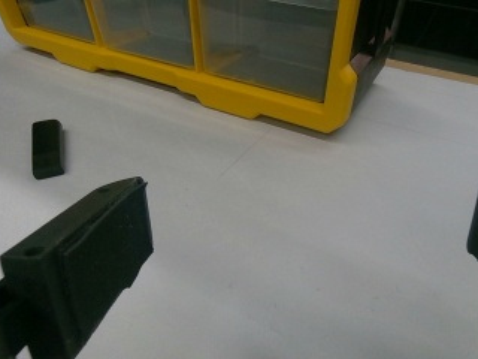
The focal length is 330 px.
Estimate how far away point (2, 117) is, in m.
0.256
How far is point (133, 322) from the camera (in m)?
0.135
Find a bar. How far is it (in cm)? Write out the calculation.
Location: (48, 148)
Edge pixels: (32, 149), (63, 149)
Span in pixels = 63 - 32 = 31 px
True span ≈ 2.0 cm
Depth = focal length × true span / span in pixels = 330 × 2.0 / 31 = 21.3 cm
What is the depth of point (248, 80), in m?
0.264
